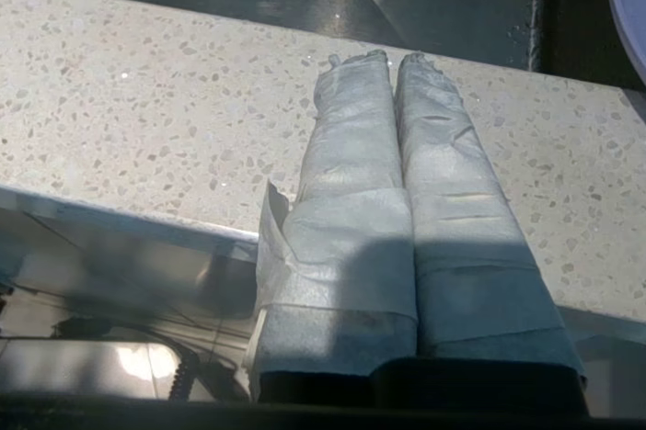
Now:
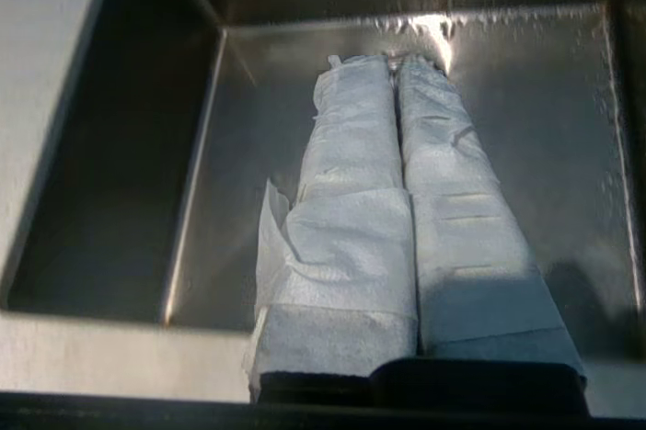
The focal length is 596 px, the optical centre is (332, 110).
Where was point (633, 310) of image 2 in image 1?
hidden
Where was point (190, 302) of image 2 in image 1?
hidden
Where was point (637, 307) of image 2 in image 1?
hidden
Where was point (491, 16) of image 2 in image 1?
out of view
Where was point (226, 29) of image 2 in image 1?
out of view
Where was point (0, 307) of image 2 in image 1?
out of view
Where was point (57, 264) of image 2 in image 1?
out of view
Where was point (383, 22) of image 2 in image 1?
out of view
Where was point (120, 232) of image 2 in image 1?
out of view
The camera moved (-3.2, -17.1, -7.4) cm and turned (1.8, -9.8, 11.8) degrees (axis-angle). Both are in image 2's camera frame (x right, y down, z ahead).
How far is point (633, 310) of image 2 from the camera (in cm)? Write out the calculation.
Match in image 1: hidden, so can't triangulate
Estimated depth ≈ 53.9 cm
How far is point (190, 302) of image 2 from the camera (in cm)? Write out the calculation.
Match in image 1: hidden, so can't triangulate
Estimated depth ≈ 64.9 cm
